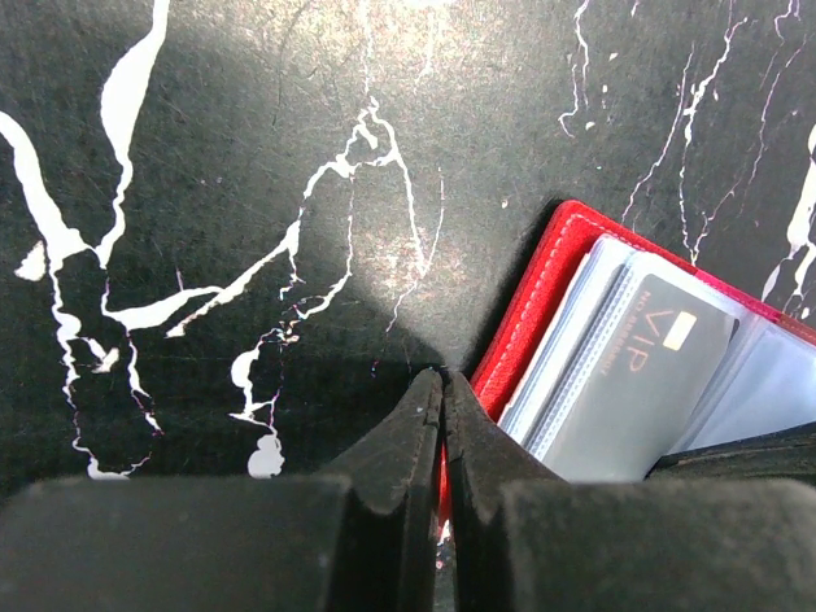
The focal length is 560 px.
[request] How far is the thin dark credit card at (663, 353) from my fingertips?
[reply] 2.5 in
